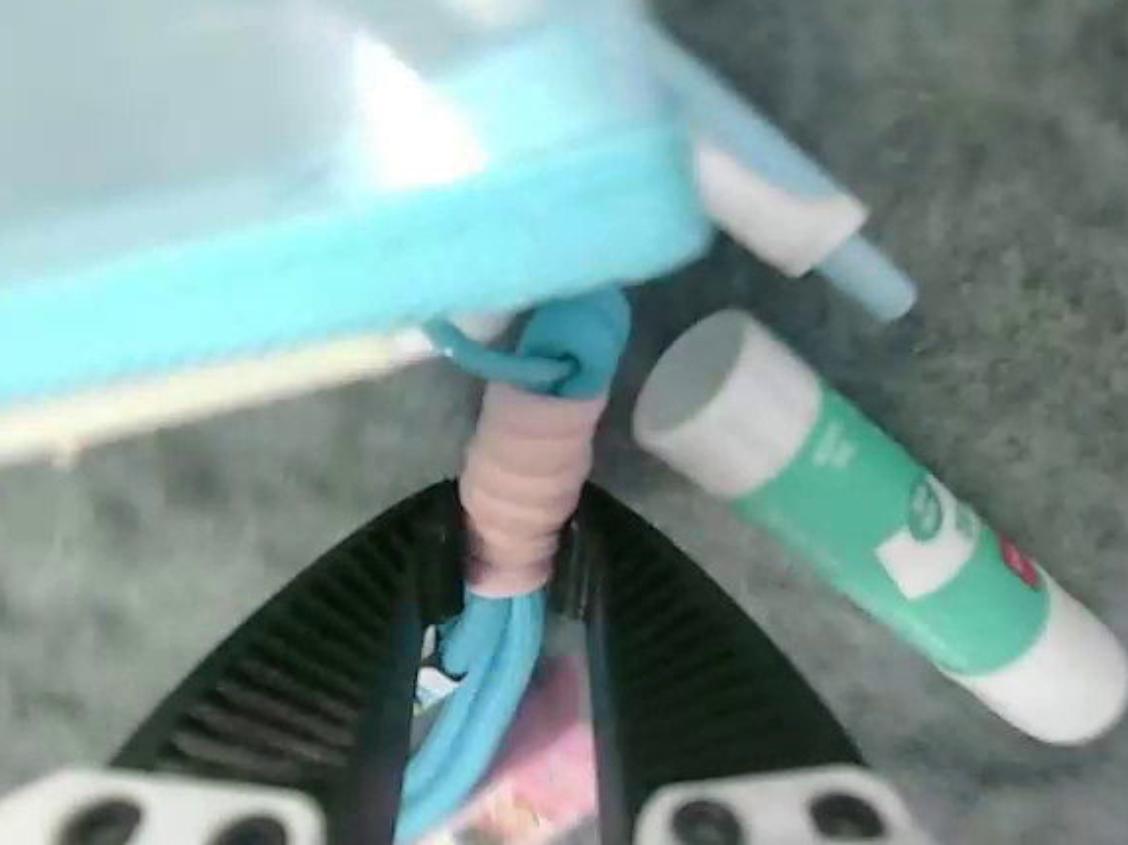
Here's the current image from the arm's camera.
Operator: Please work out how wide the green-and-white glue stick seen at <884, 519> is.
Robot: I'd estimate 1.9 cm.
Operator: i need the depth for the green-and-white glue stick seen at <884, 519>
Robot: I'd say 10.7 cm.
